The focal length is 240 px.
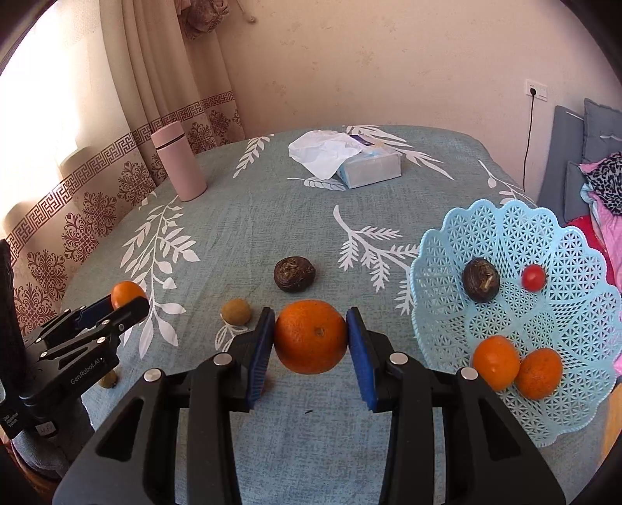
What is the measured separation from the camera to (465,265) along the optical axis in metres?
0.187

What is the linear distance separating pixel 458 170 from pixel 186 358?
466 millimetres

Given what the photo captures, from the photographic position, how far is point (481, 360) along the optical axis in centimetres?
12.0

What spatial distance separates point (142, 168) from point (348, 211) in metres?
0.573

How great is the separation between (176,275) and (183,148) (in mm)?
259

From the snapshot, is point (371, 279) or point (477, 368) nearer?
point (477, 368)

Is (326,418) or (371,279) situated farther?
(371,279)

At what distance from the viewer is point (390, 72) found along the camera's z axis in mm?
755

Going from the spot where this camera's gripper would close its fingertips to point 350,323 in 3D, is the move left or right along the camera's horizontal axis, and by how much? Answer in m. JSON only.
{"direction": "right", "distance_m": 0.019}

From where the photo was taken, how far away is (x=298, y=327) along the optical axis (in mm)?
106

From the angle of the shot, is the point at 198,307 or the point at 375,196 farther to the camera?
the point at 375,196

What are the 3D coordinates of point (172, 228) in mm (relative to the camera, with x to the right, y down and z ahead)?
(-233, -45, 362)

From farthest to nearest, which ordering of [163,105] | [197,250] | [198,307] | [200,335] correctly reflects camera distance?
[163,105]
[197,250]
[198,307]
[200,335]

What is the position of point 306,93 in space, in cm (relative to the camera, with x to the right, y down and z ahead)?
(-0.7, -72.0, 89.0)

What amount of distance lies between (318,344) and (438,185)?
0.315 metres

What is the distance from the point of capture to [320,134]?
352 millimetres

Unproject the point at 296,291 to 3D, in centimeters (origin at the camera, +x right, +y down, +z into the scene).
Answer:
(-1.1, 3.4, 22.2)

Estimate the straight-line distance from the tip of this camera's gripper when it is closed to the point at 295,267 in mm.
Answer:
95

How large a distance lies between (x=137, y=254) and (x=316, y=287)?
1.040ft

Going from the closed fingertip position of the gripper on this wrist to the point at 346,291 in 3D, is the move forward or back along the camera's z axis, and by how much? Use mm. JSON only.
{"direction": "forward", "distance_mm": 88}

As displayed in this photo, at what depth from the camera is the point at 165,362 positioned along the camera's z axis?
0.190m

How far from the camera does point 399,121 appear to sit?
90.6 centimetres

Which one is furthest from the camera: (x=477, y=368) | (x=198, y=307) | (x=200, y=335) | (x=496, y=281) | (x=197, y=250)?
(x=197, y=250)

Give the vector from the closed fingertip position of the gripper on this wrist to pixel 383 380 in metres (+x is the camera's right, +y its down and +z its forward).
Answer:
(0.024, 0.006, -0.060)

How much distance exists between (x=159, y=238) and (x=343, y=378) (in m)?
0.358

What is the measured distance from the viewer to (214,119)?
92.9 centimetres

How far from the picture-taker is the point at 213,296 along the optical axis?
0.794ft
